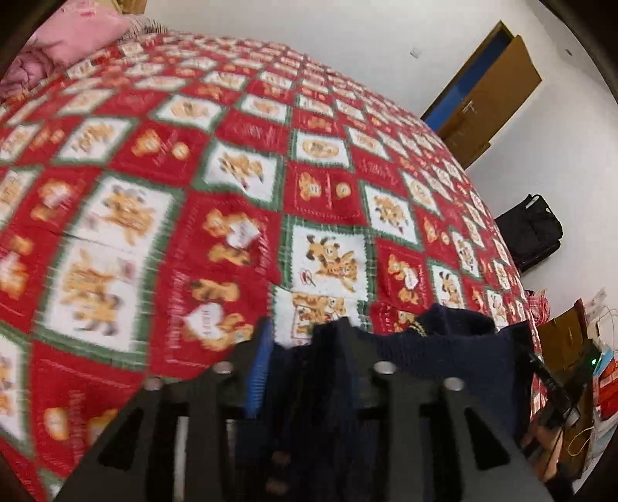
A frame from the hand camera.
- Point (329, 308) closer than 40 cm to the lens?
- Yes
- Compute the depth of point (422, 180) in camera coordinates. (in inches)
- 16.0 in
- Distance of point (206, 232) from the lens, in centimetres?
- 17.9 cm
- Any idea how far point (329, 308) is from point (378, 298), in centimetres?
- 5.3 cm
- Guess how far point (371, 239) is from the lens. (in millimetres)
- 242 mm
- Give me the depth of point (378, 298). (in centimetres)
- 20.9 cm
